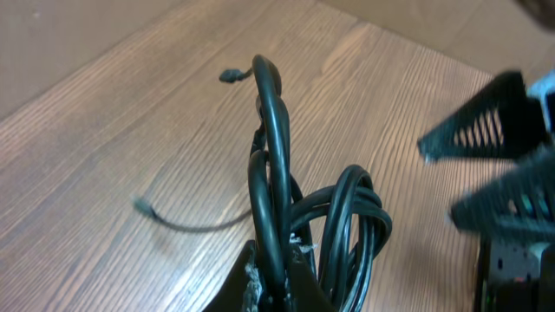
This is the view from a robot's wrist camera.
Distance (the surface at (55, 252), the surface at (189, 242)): 16.3cm
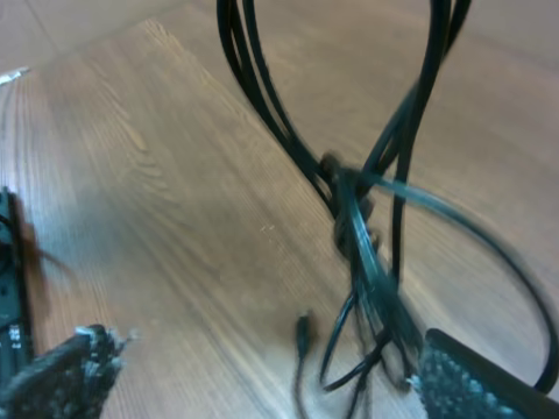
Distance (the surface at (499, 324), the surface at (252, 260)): 24.2cm
